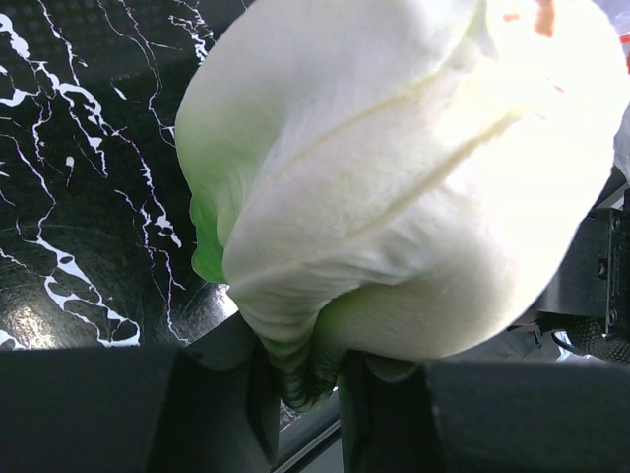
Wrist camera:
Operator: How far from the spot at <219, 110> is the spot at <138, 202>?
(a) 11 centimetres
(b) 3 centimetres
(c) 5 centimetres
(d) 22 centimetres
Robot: d
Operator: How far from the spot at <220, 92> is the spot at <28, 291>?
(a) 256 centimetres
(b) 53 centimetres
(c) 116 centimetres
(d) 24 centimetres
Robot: d
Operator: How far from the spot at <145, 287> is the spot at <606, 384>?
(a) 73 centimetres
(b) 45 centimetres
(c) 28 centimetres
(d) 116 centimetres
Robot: c
